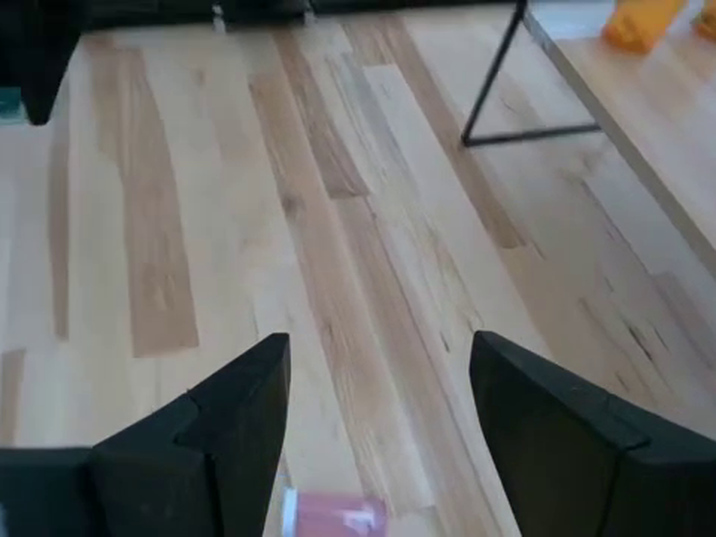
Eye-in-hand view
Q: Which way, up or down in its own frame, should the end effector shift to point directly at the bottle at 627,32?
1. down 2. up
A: 2.
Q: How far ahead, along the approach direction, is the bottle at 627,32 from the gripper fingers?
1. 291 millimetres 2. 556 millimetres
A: 1.
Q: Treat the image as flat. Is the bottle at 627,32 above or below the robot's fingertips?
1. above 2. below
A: 1.
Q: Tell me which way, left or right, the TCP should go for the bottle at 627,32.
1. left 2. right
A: 2.
